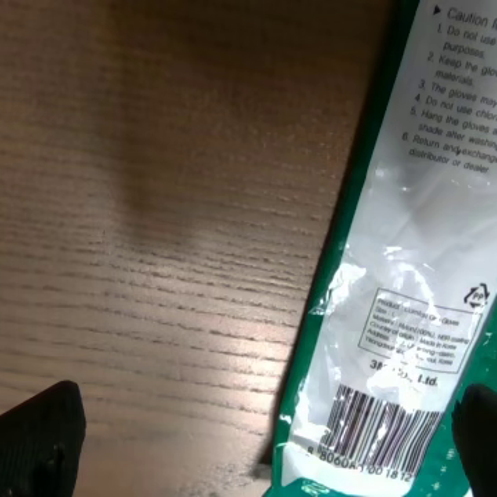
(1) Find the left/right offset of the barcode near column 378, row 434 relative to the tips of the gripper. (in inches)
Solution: 1.5 inches to the right.
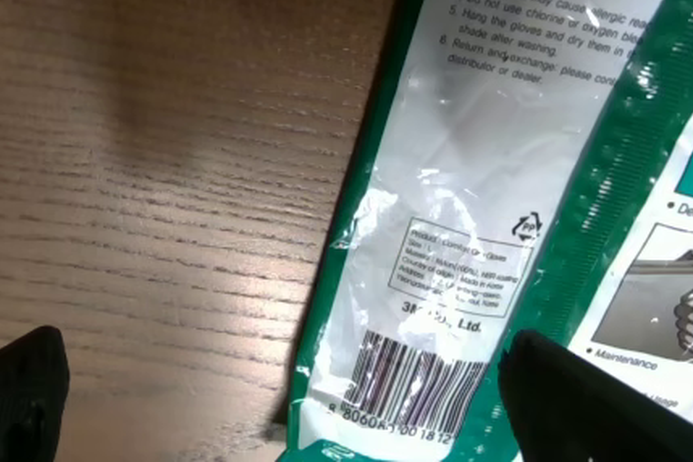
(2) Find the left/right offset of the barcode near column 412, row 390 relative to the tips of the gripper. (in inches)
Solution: 1.5 inches to the right.
